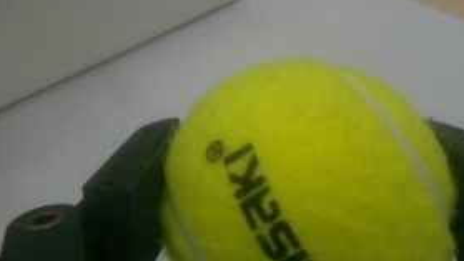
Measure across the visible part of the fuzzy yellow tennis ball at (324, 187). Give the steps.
Actual size ~ 5.9 cm
Opposite edges: (167, 187), (453, 187)
Size in pixels = 453 - 167 = 286 px
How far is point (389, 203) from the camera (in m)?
0.062
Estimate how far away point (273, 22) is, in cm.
33.2
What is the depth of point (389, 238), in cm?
6.2
